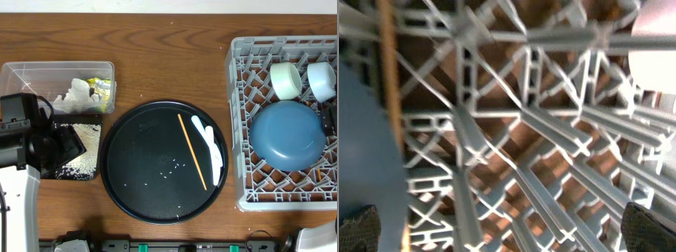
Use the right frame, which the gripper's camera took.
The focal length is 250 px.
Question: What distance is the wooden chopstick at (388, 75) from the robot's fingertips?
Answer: Estimated at 11.7 centimetres.

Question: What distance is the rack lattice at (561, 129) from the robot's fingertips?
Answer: Estimated at 6.9 centimetres.

